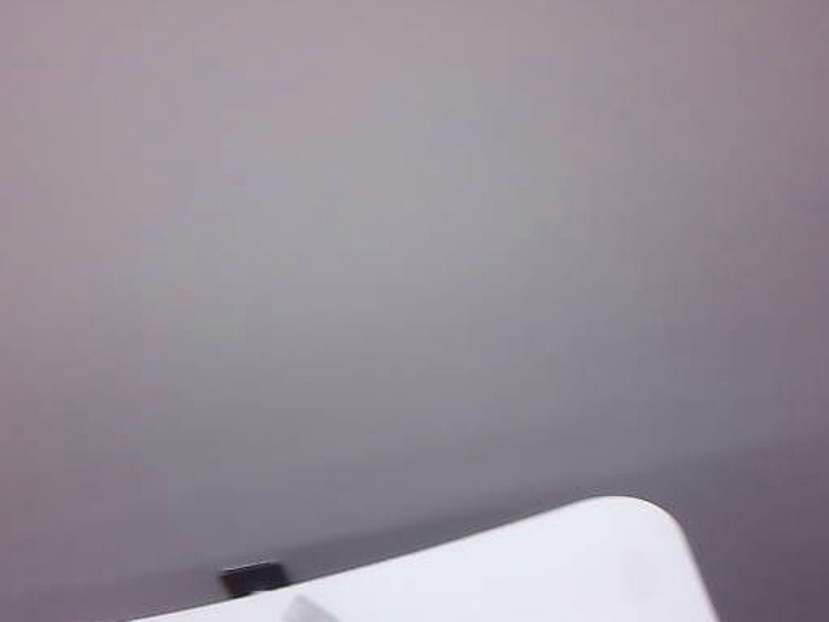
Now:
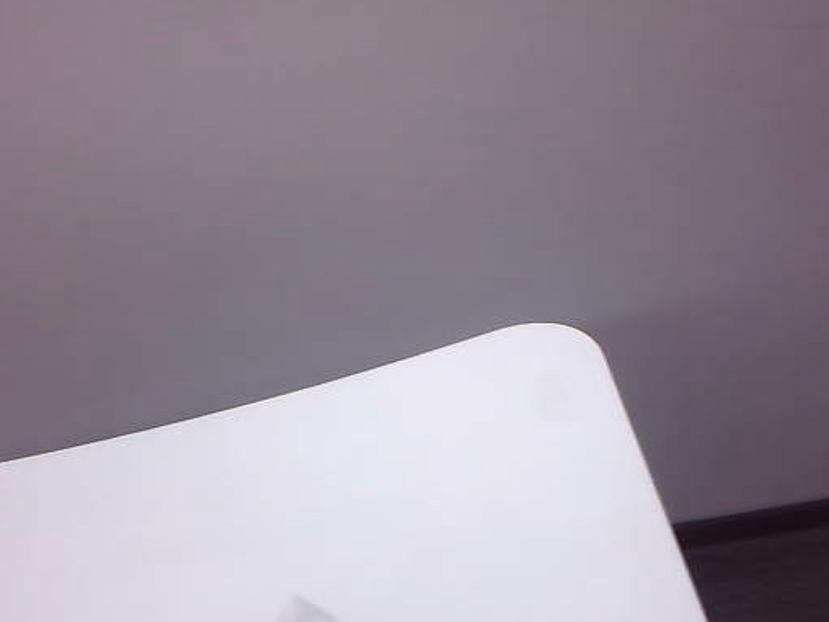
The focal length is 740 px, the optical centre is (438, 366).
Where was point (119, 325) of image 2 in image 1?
[226, 468]
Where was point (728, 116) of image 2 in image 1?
[785, 284]
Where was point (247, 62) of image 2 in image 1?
[353, 251]
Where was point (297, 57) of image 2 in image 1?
[396, 246]
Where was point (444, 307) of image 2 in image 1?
[521, 451]
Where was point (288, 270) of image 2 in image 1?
[379, 419]
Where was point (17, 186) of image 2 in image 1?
[150, 352]
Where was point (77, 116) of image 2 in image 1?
[207, 296]
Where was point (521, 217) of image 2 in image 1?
[593, 372]
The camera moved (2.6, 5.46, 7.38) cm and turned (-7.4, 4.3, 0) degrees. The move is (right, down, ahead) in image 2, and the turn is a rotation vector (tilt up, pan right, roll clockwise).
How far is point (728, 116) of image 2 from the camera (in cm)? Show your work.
Same point in image 1: (785, 284)
Lens distortion: small
Without the rotation = (785, 284) rotated by (7.4, -4.3, 0) degrees = (726, 189)
Shift in y = 189 - 116 = 73 px
Pixels from centre = 189 - 366 = -177 px
Depth = (focal length × move down - pixels from centre × move ahead) / shift = (740 × 5.46 - (-177) × 7.38) / 73 = (4040.4 - (-1306.26)) / 73 = 5346.66 / 73 = 73.2 cm
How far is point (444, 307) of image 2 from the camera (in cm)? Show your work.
Same point in image 1: (521, 451)
Lens distortion: small
Without the rotation = (521, 451) rotated by (7.4, -4.3, 0) degrees = (465, 355)
Shift in y = 355 - 307 = 48 px
Pixels from centre = 355 - 366 = -11 px
Depth = (focal length × move down - pixels from centre × move ahead) / shift = (740 × 5.46 - (-11) × 7.38) / 48 = (4040.4 - (-81.18)) / 48 = 4121.58 / 48 = 85.9 cm
